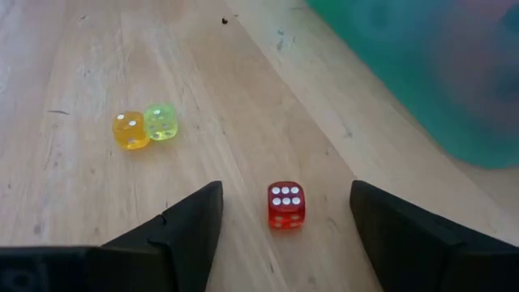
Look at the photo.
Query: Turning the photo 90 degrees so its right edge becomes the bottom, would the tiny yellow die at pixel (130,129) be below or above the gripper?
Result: Above
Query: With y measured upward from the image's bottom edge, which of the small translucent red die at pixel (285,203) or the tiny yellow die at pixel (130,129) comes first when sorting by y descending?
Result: The tiny yellow die
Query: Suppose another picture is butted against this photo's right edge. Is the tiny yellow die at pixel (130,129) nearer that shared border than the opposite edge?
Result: No
